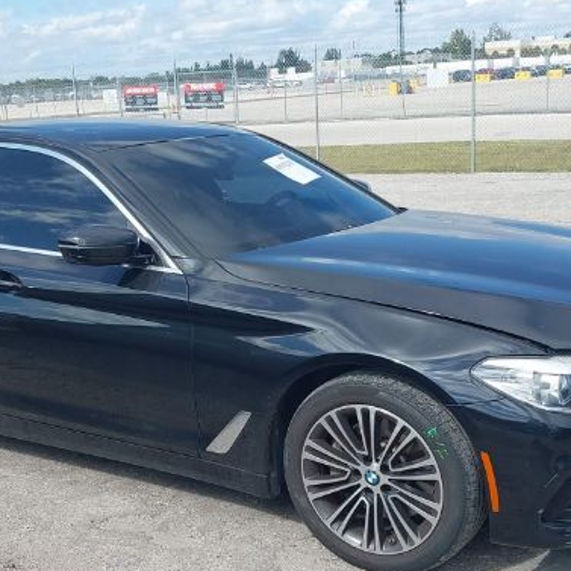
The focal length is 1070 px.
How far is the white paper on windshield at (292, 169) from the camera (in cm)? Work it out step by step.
Endpoints: (268, 157), (312, 182)
Physical size ≈ 24.6 cm
Size in the image = √((312 - 268)² + (182 - 157)²) = 51 px
Distance from the camera = focal length · physical size / size in the image = 1070 · 24.6 / 51 = 516.1 cm
